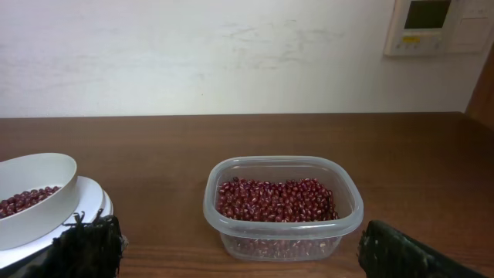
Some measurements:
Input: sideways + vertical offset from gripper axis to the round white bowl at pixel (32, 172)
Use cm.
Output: Shift 26.9 centimeters left and 9.7 centimeters down.
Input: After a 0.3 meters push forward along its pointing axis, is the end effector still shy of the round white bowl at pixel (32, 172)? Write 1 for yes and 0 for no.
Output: 0
